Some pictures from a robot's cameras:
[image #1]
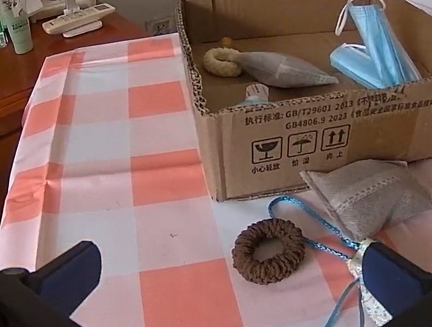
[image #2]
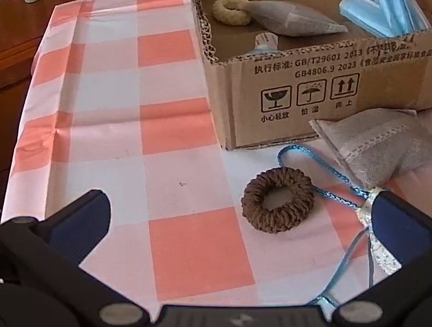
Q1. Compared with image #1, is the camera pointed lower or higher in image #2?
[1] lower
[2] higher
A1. 1

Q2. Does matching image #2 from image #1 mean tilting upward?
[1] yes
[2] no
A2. 2

